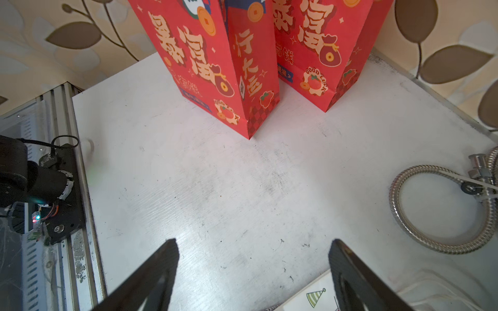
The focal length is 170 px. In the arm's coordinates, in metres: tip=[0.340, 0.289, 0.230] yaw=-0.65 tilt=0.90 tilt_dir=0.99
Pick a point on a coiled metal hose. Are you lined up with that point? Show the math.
Coiled metal hose: pixel (444, 210)
Going straight down, the gripper lands at: (265, 243)
Offset right in the image ≈ 0.280 m
Offset up in the image ≈ 0.045 m
Image right, in the arm's axes = (cos(yaw), sin(yaw)) = (cos(-0.65), sin(-0.65)) = (0.796, -0.605)
Image up, in the arm's axes = (-sin(yaw), cos(yaw)) = (0.605, 0.796)
Move = offset right × image right + offset up × image up = 0.280 × (0.796, -0.605) + 0.045 × (0.605, 0.796) = (0.250, -0.134) m
Goal = tip + move = (0.340, 0.289) + (0.250, -0.134) = (0.590, 0.155) m
Length of the move = √(0.250² + (-0.134)²) = 0.284 m
Lined up (within 0.02 m)? 0.284 ≥ 0.02, so no
